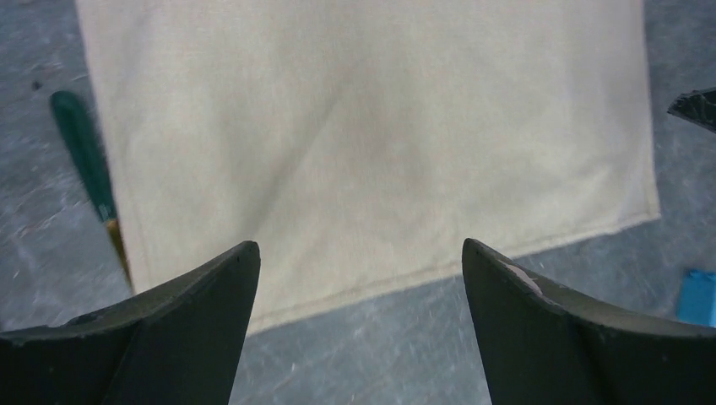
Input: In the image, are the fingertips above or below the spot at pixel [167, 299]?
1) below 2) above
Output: 2)
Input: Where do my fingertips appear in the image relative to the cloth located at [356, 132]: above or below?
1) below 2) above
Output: 1)
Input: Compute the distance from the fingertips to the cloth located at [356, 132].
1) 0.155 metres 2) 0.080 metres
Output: 1)
